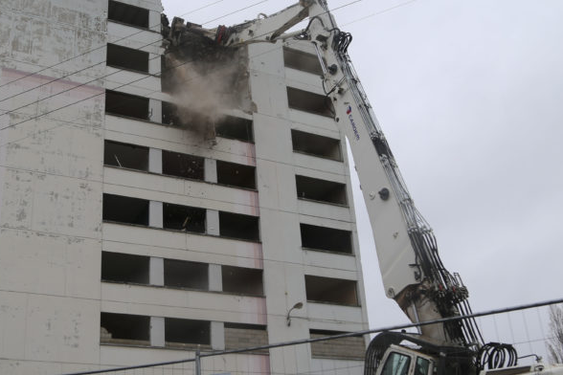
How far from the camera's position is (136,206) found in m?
29.8

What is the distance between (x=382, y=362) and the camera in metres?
13.6

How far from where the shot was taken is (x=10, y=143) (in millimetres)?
26308

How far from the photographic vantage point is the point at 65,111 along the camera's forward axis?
28278mm

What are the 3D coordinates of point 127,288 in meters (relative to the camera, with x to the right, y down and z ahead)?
(-6.50, 4.26, 26.19)

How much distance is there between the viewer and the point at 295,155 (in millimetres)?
33882

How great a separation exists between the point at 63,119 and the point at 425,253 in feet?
63.2

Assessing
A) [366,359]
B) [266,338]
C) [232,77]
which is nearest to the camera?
[366,359]

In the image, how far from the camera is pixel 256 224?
3200cm

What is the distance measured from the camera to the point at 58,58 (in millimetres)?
29398

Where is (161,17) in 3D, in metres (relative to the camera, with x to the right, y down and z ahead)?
(-6.33, -8.89, 33.64)

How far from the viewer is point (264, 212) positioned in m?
31.4

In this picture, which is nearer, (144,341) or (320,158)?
(144,341)

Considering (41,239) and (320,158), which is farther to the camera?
(320,158)

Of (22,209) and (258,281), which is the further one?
(258,281)

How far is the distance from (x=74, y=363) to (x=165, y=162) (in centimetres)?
1120

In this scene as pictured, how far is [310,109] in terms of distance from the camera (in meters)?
37.2

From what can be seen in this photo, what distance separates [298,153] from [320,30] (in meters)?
14.9

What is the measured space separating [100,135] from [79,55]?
4.32 m

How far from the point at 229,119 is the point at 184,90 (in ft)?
9.39

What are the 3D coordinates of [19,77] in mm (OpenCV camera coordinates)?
(-11763, -5021, 27887)

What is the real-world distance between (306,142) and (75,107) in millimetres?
13289

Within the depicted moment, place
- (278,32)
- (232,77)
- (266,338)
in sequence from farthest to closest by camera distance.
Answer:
(232,77) → (266,338) → (278,32)
